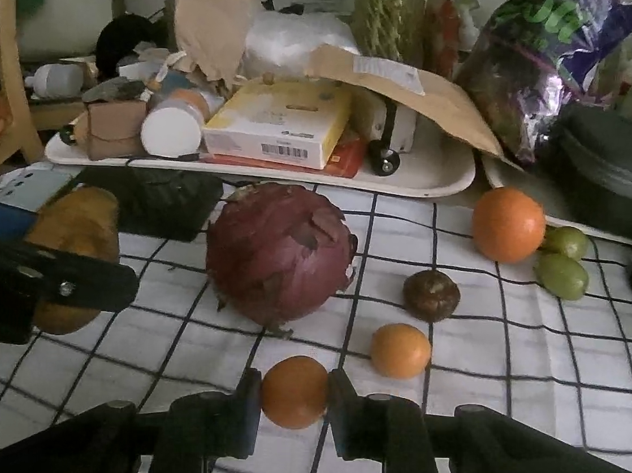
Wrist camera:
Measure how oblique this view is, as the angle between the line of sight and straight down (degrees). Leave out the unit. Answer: 49
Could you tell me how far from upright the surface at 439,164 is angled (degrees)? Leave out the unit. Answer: 77
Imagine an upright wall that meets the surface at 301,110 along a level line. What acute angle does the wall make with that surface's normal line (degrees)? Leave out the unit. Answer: 6
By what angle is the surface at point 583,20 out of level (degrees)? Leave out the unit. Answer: 76
